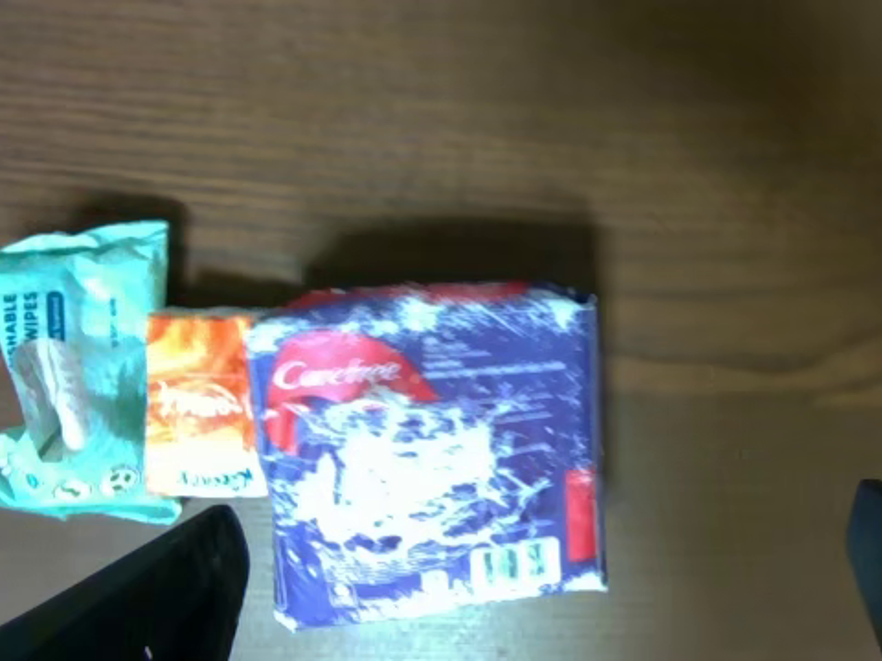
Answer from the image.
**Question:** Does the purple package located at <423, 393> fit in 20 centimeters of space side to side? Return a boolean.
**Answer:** True

